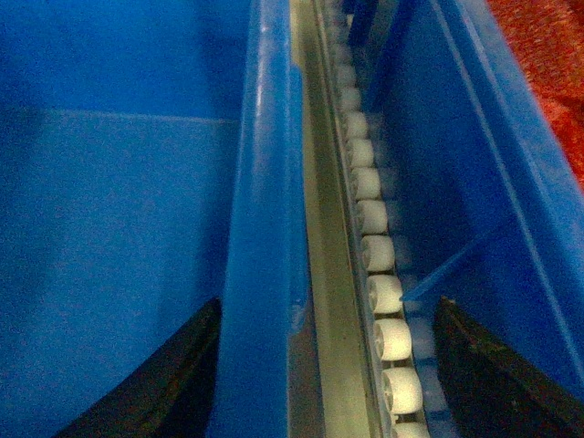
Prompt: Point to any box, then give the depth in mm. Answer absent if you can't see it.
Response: (119,228), 263 millimeters

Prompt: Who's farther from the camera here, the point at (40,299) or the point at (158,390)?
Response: point at (40,299)

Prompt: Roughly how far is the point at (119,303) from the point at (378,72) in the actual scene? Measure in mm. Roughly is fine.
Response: 289

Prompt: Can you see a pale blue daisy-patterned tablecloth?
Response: no

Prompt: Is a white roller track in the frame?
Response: yes

